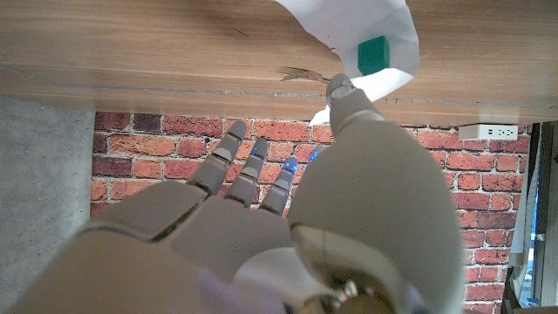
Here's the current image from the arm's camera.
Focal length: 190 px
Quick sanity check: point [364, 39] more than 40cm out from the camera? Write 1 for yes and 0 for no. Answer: 0
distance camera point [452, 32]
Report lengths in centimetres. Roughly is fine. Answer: 19
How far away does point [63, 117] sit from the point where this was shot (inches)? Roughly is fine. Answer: 23
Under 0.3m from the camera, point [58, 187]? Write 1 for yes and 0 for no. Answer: 0
